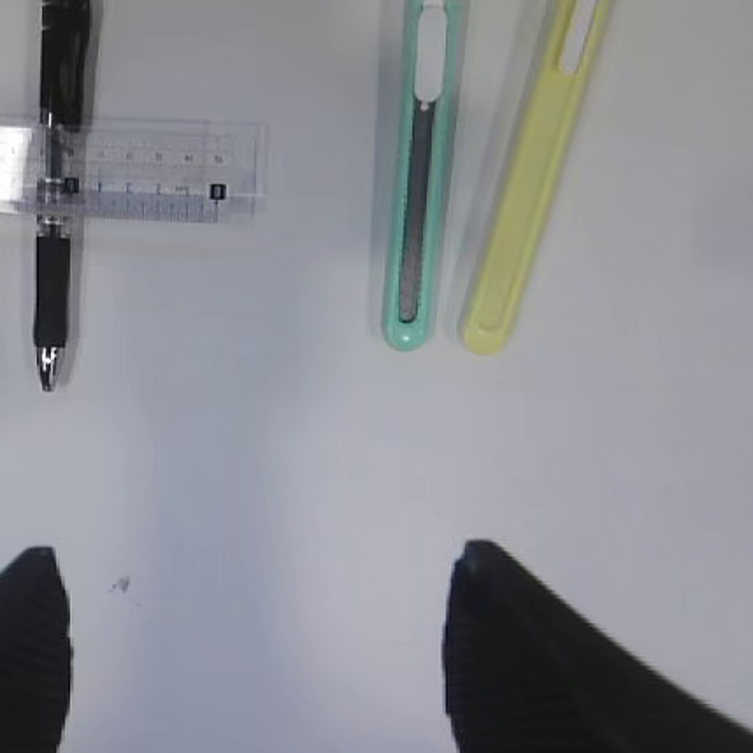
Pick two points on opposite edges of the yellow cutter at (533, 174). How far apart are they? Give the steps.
Real size ≈ 1.6 cm
Opposite edges: (508, 167), (557, 181)
Size in pixels = sqrt((557 - 508)^2 + (181 - 167)^2) = 51 px
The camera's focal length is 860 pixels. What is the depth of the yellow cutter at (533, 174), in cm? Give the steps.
Distance = focal length * real size / size in pixels = 860 * 1.6 / 51 = 27.0 cm
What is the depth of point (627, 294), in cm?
28.8
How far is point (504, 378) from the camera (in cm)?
29.6
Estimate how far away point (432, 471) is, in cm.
30.2
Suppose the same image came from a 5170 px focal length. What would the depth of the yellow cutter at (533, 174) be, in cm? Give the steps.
Distance = focal length * real size / size in pixels = 5170 * 1.6 / 51 = 162.2 cm
